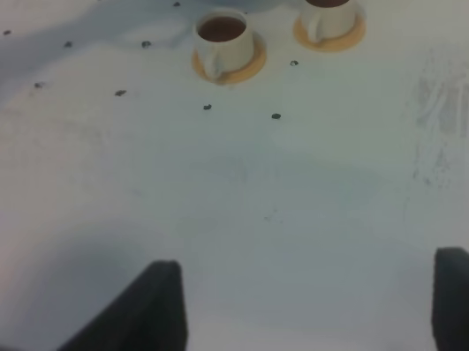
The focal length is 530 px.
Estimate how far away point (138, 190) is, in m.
0.441
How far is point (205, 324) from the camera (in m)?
0.361
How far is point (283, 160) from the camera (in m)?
0.448
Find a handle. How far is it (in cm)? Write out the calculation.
Pixel: (314, 38)
Edges: (314, 14), (314, 42)
Apparent size = 42 - 14 = 28 px
Actual size ~ 2.8 cm
Depth = focal length * actual size / apparent size = 530 * 2.8 / 28 = 53.0 cm
